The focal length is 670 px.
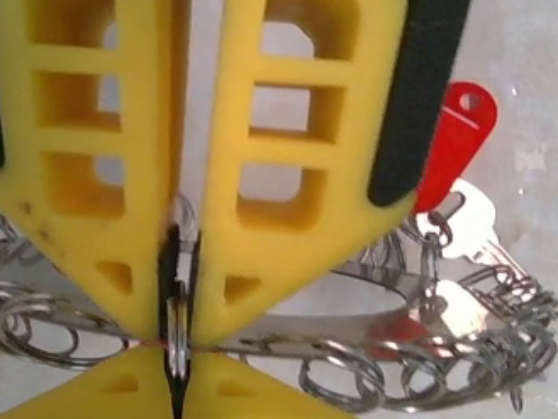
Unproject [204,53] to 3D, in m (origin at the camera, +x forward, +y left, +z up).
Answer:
(0.237, 0.027, 0.056)

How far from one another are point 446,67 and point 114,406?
0.053 m

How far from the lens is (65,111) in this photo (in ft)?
0.273

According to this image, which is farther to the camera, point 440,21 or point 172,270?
point 172,270

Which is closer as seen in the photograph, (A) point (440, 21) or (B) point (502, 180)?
(A) point (440, 21)

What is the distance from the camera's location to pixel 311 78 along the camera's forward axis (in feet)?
0.249

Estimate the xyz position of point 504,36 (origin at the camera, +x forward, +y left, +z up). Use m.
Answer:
(0.233, -0.075, 0.058)

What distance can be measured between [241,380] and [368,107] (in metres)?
0.037

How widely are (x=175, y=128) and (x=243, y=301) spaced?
0.083 ft

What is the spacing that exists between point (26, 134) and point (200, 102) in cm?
16.2

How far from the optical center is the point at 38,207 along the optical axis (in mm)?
84

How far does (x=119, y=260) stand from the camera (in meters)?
0.089

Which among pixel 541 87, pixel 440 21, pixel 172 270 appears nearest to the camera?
pixel 440 21

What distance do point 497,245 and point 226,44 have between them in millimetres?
183

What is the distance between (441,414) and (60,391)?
0.187m

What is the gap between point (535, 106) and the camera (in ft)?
0.767

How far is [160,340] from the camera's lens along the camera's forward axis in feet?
0.310

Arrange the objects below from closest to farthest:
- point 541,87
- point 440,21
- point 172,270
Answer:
point 440,21 → point 172,270 → point 541,87

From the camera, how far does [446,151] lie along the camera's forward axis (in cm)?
22.1

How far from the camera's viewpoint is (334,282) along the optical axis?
23.9 centimetres

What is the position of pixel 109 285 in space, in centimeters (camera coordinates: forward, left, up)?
(9.1, 2.3, -1.1)

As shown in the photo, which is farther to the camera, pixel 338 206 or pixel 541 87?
pixel 541 87

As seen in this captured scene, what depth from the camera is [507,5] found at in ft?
0.761
